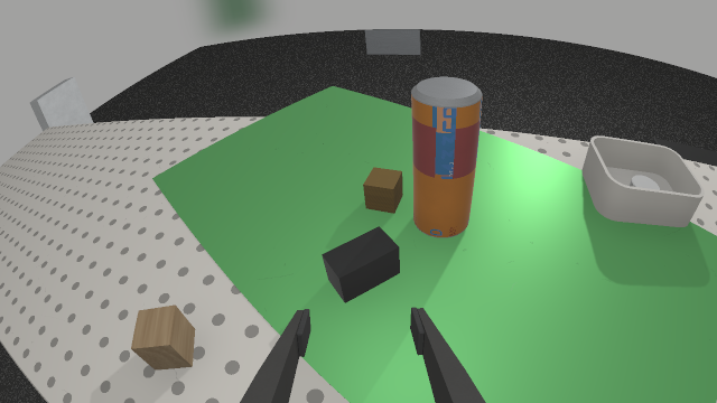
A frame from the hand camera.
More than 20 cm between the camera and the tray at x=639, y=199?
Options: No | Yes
Yes
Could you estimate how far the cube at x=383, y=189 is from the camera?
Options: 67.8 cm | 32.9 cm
32.9 cm
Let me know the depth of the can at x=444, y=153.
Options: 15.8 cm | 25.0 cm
25.0 cm
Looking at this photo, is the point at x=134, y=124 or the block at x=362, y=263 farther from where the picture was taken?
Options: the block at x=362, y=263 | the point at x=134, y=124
the point at x=134, y=124
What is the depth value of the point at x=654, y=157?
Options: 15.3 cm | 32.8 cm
32.8 cm
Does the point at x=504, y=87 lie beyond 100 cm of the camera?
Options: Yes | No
Yes
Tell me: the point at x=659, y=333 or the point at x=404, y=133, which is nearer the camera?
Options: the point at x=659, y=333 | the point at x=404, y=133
the point at x=659, y=333
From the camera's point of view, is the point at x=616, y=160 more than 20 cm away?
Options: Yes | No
Yes
